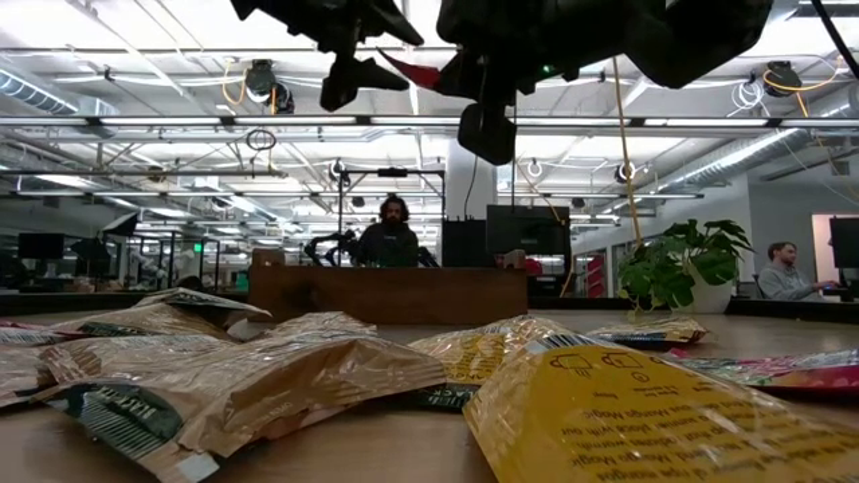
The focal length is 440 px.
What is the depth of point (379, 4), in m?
0.443
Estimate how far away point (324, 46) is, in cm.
46.5
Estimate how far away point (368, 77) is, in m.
0.474
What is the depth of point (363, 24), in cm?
51.0
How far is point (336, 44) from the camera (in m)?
0.484
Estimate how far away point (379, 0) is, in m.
0.445
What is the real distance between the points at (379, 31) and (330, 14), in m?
0.102
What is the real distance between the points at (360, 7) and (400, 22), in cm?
4.1
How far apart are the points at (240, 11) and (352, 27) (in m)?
0.128
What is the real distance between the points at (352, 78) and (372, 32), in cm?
9.3
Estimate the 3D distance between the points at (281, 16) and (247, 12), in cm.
4.8
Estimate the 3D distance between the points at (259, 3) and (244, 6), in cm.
2.0
